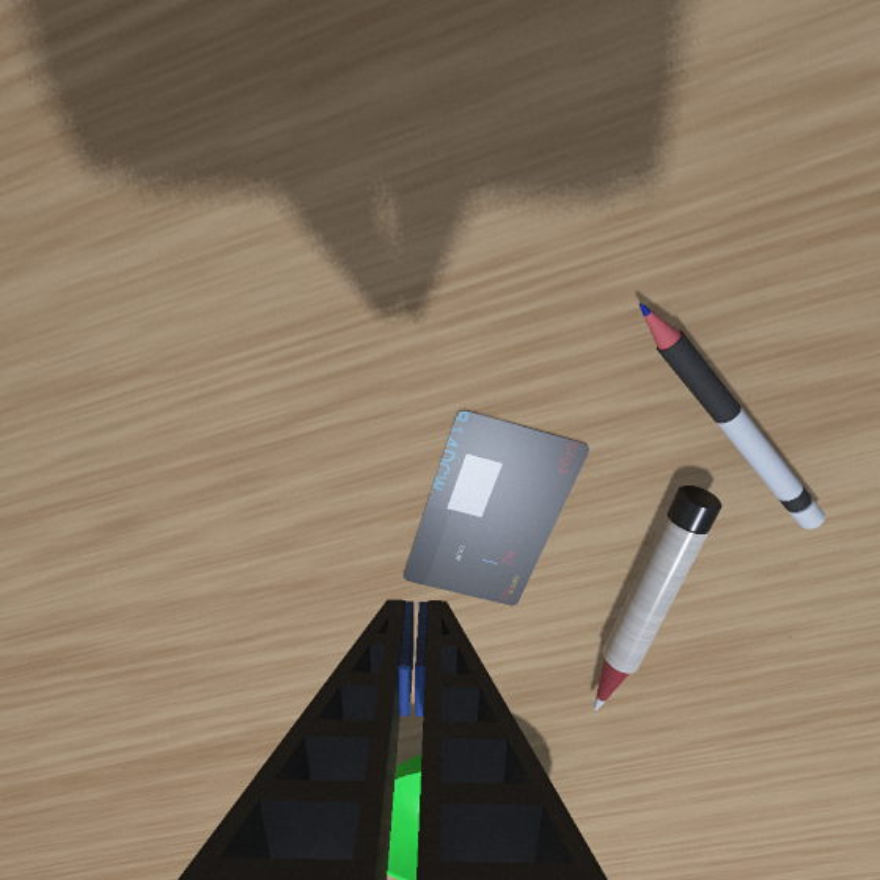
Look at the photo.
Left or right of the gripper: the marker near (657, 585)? right
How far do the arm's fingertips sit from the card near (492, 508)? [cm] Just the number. 10.1
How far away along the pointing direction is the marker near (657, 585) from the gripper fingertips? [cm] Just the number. 8.0
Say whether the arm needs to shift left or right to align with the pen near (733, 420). right
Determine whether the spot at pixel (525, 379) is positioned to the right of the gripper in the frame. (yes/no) yes
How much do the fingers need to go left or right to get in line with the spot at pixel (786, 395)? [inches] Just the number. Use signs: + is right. +5.2
